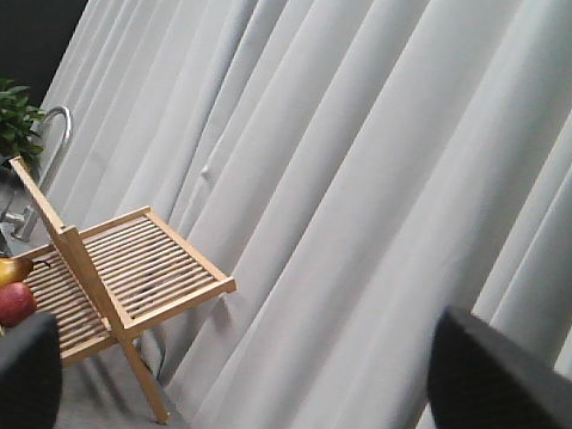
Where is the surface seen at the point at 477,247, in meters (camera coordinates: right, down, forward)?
(0.244, 0.042, 0.770)

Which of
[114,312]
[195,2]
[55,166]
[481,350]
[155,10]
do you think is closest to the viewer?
[481,350]

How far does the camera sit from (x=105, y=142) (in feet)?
5.95

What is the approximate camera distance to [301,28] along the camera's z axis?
3.675 feet

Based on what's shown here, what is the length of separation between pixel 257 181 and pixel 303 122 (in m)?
0.14

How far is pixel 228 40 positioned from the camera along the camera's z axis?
1360 millimetres

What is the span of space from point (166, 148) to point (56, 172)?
2.456 feet

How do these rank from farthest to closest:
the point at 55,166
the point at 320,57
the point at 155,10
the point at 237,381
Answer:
1. the point at 55,166
2. the point at 155,10
3. the point at 320,57
4. the point at 237,381

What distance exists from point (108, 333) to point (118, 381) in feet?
0.64

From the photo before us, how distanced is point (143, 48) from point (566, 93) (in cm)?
139.1

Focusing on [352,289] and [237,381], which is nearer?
[352,289]

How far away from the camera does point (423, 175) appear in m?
0.87

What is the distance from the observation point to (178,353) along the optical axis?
3.765 feet

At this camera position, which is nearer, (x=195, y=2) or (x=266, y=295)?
(x=266, y=295)

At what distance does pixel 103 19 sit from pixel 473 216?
188.4 cm

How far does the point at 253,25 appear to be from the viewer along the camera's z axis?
129.1 centimetres

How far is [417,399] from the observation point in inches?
30.46

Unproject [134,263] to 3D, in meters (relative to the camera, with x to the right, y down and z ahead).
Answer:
(-0.296, 0.096, 1.134)

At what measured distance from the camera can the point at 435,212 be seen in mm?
811

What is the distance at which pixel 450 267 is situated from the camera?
0.78 m

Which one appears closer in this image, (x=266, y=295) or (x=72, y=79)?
(x=266, y=295)

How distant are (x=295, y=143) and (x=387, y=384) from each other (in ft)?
1.59

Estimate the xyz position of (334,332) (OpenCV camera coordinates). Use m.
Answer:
(0.074, 0.181, 0.910)
